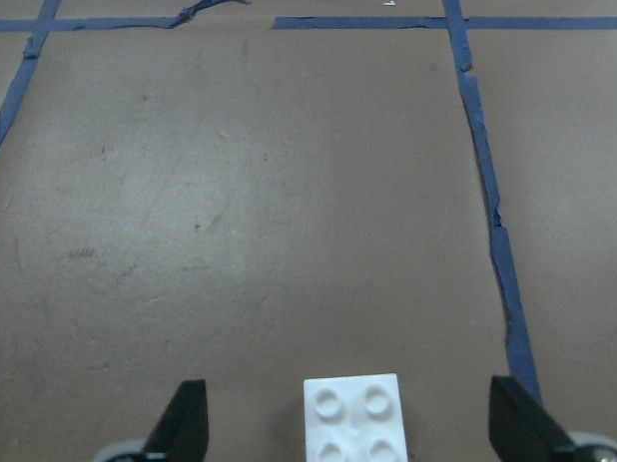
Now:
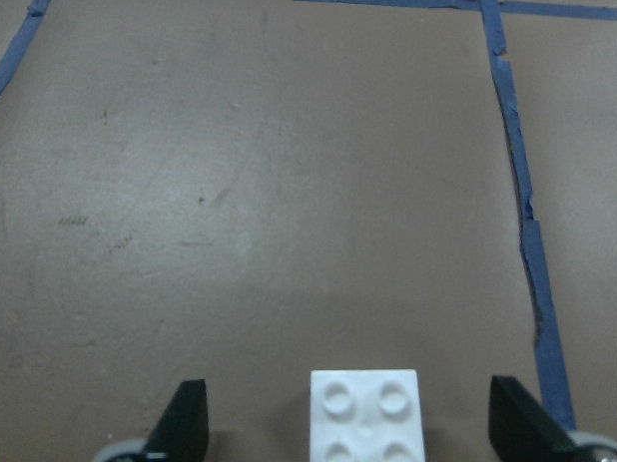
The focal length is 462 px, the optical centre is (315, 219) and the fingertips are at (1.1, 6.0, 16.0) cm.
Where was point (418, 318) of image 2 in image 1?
[399, 324]
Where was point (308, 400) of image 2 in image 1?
[303, 406]
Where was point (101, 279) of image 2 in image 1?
[111, 306]
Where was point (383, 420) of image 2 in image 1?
[368, 420]
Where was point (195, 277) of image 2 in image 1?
[196, 299]
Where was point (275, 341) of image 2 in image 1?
[271, 354]
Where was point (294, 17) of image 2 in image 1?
[272, 45]
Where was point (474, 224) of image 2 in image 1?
[447, 233]
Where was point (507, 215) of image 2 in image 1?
[477, 223]
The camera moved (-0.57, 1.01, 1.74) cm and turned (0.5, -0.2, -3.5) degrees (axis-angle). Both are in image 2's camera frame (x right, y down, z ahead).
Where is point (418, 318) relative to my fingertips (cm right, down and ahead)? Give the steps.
In image 1: (399, 324)
Lens distortion: small
Corrected for the turn = (399, 324) rotated by (-0.5, 0.2, 3.5) degrees = (394, 333)
Parallax in x = 394 - 418 = -24 px
Pixels from centre = 394 - 315 = 79 px
Depth = (focal length · move right - pixels from centre · move ahead) / parallax = (462 · (-0.57) - 79 · 1.74) / (-24) = (-263.34 - 137.46) / (-24) = -400.8 / (-24) = 16.7 cm
Right of the camera = (x - centre x) · depth / focal length = (418 - 315) · 16.7 / 462 = 3.7 cm
Down from the camera = (y - centre y) · depth / focal length = (318 - 219) · 16.7 / 462 = 3.6 cm
Offset = (right, down, depth) - fingertips = (3.7, 3.6, 16.7) - (1.1, 6.0, 16.0) = (2.6, -2.4, 0.7) cm
Between the fingers? no
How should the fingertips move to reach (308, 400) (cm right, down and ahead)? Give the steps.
In image 1: (303, 406)
Lens distortion: small
Corrected for the turn = (303, 406) rotated by (-0.5, 0.2, 3.5) degrees = (293, 410)
Parallax in x = 293 - 308 = -15 px
Pixels from centre = 293 - 315 = -22 px
Depth = (focal length · move right - pixels from centre · move ahead) / parallax = (462 · (-0.57) - (-22) · 1.74) / (-15) = (-263.34 - (-38.28)) / (-15) = -225.06 / (-15) = 15.0 cm
Right of the camera = (x - centre x) · depth / focal length = (308 - 315) · 15.0 / 462 = -0.2 cm
Down from the camera = (y - centre y) · depth / focal length = (400 - 219) · 15.0 / 462 = 5.9 cm
Offset = (right, down, depth) - fingertips = (-0.2, 5.9, 15.0) - (1.1, 6.0, 16.0) = (-1.3, -0.1, -1.0) cm
Between the fingers? yes
